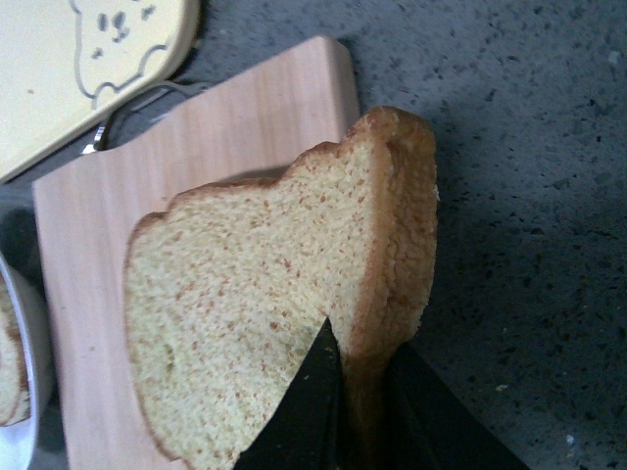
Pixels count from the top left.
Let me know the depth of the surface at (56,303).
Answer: 251 millimeters.
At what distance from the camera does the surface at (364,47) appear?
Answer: 134 millimeters.
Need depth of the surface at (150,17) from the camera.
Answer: 196 millimeters.
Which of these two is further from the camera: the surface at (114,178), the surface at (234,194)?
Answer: The surface at (114,178).
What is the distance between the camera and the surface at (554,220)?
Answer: 107 millimeters.
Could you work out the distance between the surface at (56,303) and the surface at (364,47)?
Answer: 244 millimeters.
